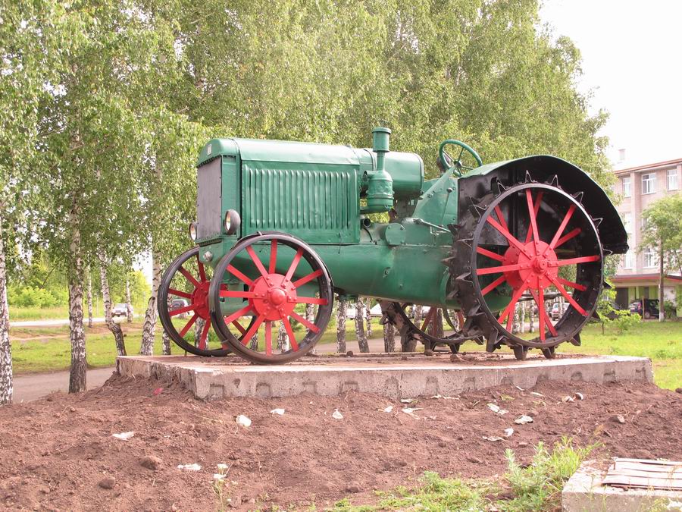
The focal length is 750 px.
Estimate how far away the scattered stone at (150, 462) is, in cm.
512.5
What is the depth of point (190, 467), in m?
5.184
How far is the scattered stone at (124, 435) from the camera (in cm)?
554.7
